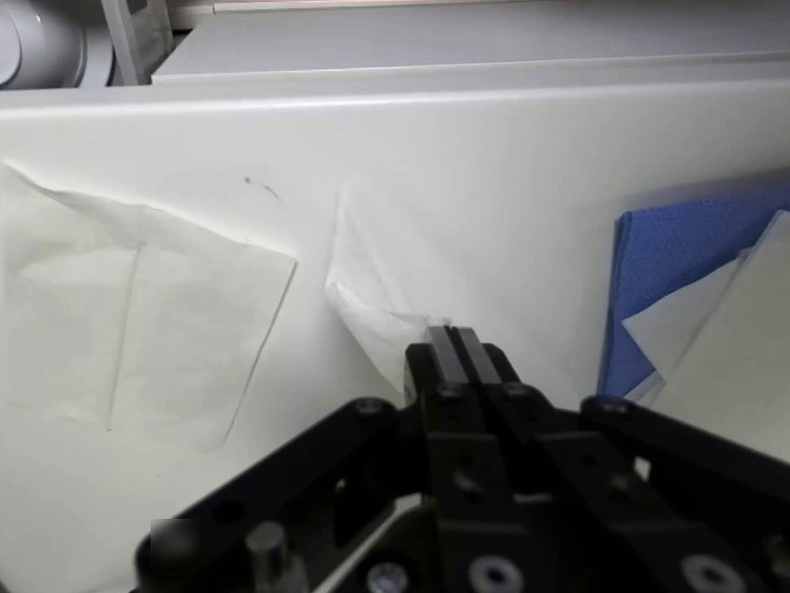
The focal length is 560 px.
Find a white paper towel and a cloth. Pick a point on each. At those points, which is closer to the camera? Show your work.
White paper towel: at (144, 297), depth: about 33.4 cm
Cloth: at (678, 240), depth: about 30.0 cm
Depths: 30.0 < 33.4
Answer: cloth
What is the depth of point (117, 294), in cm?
33.2
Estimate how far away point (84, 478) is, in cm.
44.7
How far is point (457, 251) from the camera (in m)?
0.31
